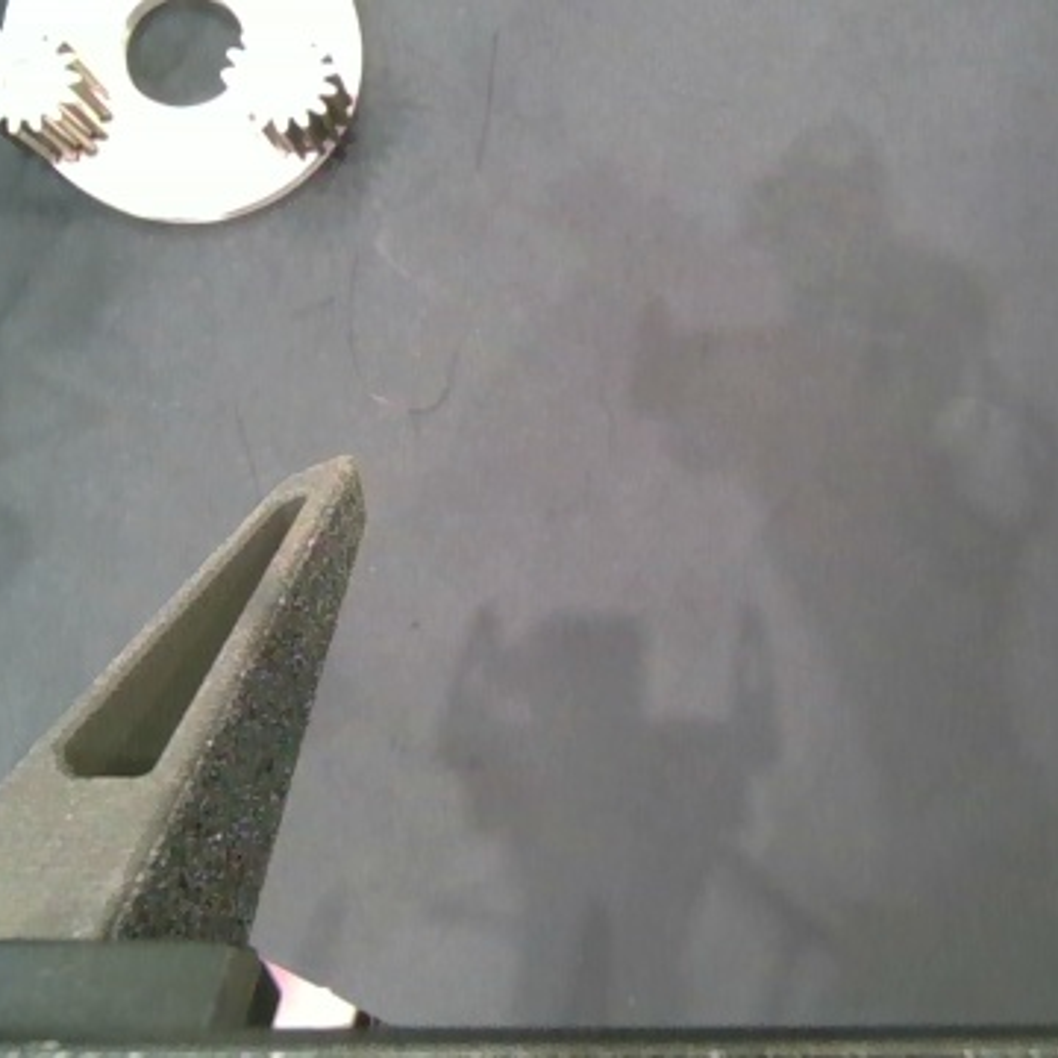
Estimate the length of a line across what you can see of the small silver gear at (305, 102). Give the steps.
Real span ≈ 3.9 cm
Edges: (245, 102), (351, 102)
Span in the image = 351 − 245 = 106 px
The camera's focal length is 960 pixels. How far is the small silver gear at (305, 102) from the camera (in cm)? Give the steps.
Depth = focal length × real span / span in the image = 960 × 3.9 / 106 = 35.3 cm
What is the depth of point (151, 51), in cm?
38.7
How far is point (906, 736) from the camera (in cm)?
38.9
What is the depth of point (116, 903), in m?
0.069
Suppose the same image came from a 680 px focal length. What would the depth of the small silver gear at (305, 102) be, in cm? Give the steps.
Depth = focal length × real span / span in the image = 680 × 3.9 / 106 = 25.0 cm
